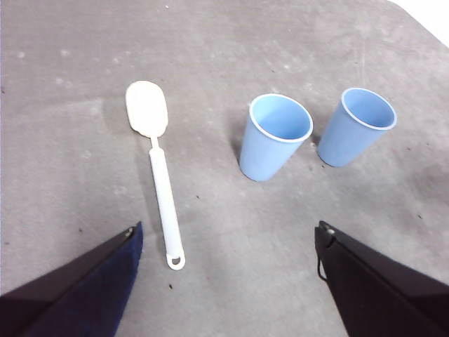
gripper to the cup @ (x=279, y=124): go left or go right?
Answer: right
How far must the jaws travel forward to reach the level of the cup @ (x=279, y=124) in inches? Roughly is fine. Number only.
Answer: 13
